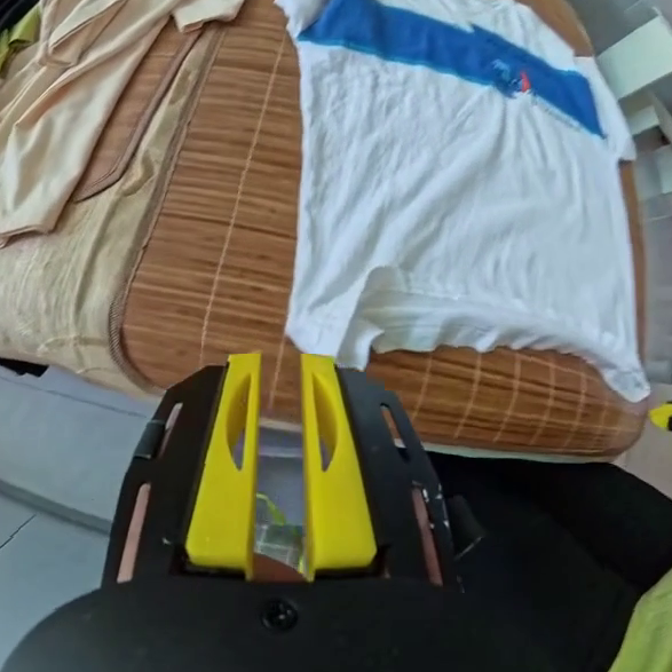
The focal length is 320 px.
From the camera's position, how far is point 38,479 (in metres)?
0.774

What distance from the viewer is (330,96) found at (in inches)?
13.07

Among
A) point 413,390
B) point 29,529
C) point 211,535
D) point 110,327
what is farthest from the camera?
point 29,529

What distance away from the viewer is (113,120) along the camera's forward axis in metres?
0.270

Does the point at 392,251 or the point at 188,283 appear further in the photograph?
the point at 392,251

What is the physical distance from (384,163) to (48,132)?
1.298ft

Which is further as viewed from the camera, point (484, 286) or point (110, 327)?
point (484, 286)

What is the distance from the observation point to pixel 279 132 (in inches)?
12.55

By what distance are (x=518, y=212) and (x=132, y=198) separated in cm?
46.0

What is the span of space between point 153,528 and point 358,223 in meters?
0.315

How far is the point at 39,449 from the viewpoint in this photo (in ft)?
2.556

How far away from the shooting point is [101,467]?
2.811 ft

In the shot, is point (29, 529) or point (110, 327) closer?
point (110, 327)

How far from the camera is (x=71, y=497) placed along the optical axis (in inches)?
32.29

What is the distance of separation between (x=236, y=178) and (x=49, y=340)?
0.254 meters

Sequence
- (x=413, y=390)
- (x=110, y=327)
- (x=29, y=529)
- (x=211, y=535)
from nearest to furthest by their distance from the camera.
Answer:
(x=211, y=535)
(x=110, y=327)
(x=413, y=390)
(x=29, y=529)

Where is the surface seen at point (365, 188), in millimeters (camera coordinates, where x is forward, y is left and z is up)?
(330, -35, 158)

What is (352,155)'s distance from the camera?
1.088 feet

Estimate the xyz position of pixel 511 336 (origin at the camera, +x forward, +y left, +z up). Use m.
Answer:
(0.319, -0.186, 0.003)

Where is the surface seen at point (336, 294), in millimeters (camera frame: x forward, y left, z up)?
(297, 0, 38)

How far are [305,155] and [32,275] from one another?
1.016ft

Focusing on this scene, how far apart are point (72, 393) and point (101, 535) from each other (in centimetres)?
53.0

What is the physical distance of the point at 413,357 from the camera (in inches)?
11.96
